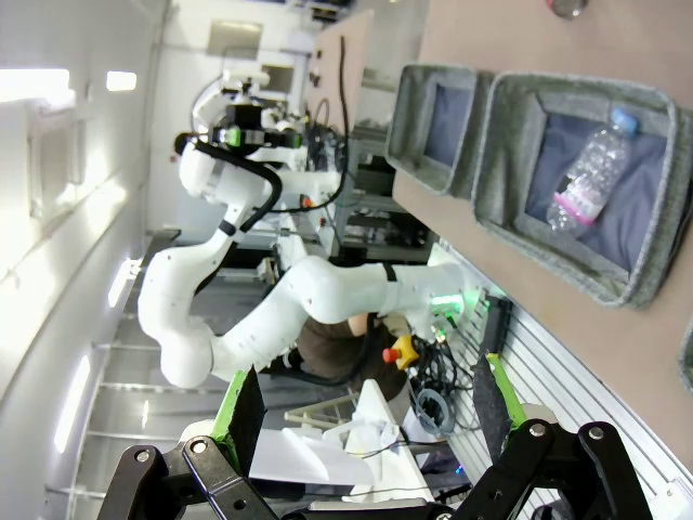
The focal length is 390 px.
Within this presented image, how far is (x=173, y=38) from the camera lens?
467.8 cm

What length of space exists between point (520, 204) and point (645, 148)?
22.2cm

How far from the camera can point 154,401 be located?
337.6 centimetres

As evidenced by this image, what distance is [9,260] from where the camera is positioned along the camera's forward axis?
169.8 cm

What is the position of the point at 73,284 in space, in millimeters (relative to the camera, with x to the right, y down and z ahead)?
(-2340, 120, 2879)

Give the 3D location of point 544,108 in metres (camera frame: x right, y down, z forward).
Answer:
(0.284, -0.229, 0.482)

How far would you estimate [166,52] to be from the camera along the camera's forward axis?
15.428 ft

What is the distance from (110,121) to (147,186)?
190.8cm

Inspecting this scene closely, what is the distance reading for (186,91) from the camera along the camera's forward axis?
16.378ft

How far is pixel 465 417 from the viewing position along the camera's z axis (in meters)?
0.881

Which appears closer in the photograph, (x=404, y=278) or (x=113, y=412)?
(x=404, y=278)

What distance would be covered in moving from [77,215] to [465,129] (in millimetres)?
3227

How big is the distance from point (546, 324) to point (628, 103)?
1.027ft

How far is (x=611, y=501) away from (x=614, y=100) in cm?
45.6

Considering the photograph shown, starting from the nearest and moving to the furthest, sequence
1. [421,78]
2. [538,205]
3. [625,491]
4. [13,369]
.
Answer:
[625,491] < [538,205] < [421,78] < [13,369]

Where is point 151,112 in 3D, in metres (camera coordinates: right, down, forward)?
(-2.703, -2.218, 4.818)

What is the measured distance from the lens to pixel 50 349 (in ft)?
7.911

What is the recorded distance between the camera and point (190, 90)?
16.417 ft

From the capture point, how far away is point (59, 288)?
242.2cm

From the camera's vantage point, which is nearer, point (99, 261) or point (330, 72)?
point (330, 72)

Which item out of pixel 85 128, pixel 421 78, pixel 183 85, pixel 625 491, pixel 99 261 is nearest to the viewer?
pixel 625 491

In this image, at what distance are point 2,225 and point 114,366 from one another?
2.304 m
